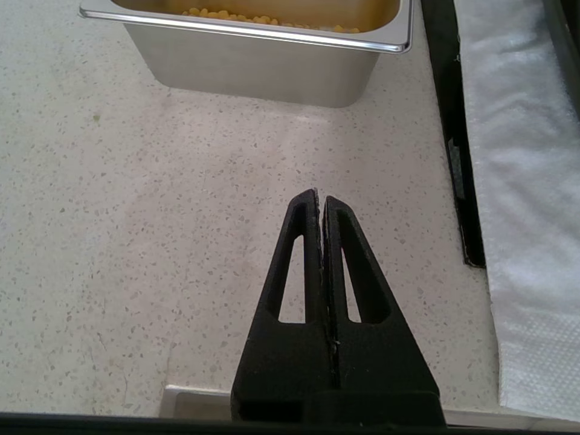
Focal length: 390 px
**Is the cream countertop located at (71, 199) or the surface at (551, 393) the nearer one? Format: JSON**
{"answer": "surface at (551, 393)"}

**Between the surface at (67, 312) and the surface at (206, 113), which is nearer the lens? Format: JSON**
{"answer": "surface at (67, 312)"}

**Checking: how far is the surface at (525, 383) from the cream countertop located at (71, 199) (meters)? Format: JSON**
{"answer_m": 0.34}

